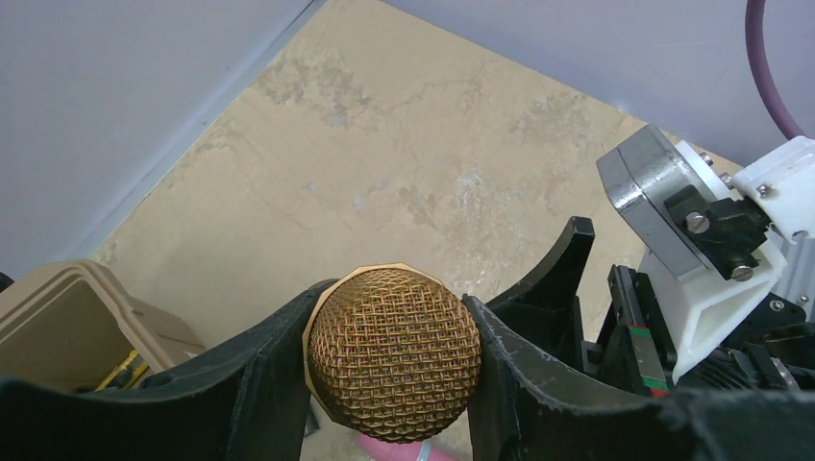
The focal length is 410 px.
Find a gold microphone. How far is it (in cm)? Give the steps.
Position in the image: (391, 340)
Edge pixels: (359, 431), (426, 274)
Apparent span = sqrt((426 - 359)^2 + (431 - 274)^2) = 171 px
True span ≈ 4.6 cm
Distance = focal length * true span / apparent span = 410 * 4.6 / 171 = 11.0 cm
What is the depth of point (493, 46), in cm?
66.2
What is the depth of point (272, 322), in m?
0.11
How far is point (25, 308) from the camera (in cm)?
32.0
